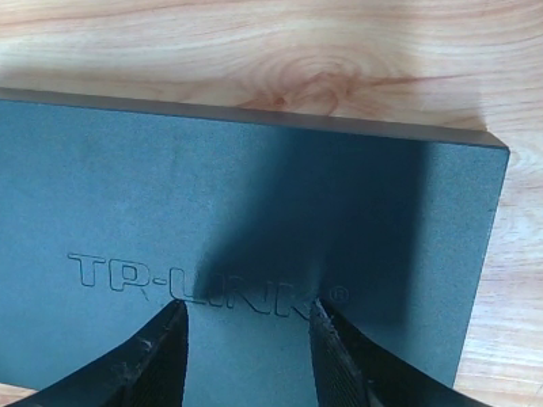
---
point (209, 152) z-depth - 5 inches
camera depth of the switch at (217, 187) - 6 inches
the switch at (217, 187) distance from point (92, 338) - 3 inches
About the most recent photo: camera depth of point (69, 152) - 6 inches
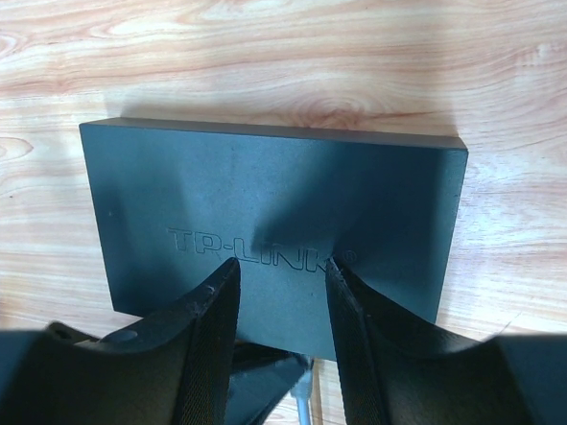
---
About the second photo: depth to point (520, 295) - 6 inches
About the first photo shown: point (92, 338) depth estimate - 6 inches
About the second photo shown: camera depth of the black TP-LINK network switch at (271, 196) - 6 inches
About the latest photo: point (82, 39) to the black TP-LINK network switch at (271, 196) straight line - 5 inches
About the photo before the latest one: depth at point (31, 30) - 6 inches
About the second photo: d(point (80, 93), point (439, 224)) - 7 inches
